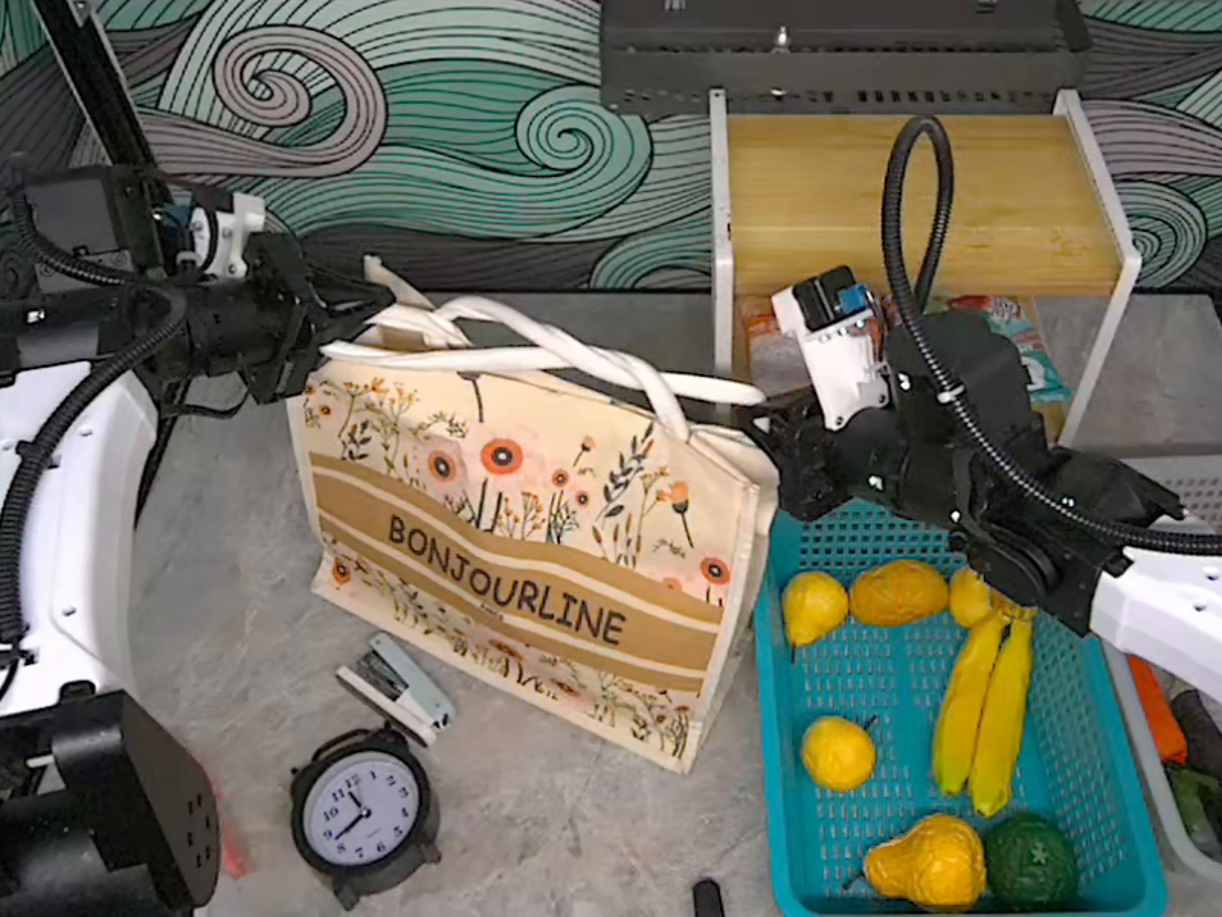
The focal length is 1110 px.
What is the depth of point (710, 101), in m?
0.88
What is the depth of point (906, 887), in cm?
79.3
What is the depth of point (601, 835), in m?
0.86
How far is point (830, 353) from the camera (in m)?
0.67
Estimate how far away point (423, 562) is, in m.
0.86
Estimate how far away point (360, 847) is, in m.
0.83
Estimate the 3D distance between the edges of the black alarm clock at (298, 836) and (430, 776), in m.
0.11
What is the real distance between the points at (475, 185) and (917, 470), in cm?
70.5
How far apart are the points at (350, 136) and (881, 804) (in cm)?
80.3
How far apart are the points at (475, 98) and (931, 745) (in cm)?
72.5
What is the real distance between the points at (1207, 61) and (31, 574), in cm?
105.0
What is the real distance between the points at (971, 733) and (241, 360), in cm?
61.3
